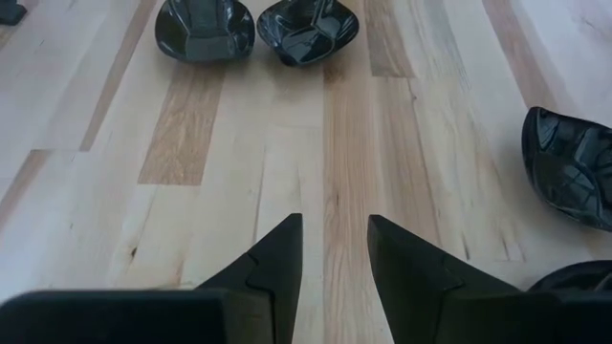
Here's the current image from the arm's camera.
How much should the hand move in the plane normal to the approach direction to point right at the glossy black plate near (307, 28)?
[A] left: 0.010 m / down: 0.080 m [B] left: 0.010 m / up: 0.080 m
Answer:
B
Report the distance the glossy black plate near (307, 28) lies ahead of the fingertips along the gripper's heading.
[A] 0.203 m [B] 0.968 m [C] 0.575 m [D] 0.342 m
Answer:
A
